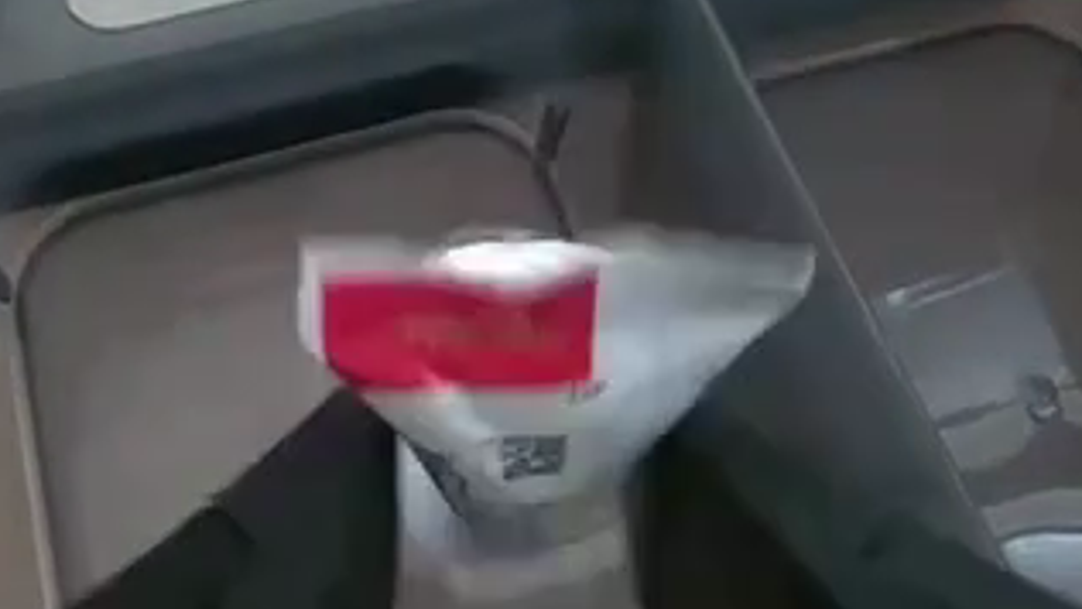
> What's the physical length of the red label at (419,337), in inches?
0.7 inches
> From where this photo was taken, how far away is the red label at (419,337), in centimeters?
7.2 centimeters
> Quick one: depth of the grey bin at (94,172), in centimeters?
24.1 centimeters
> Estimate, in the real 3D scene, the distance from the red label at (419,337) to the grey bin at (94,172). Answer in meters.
0.183 meters
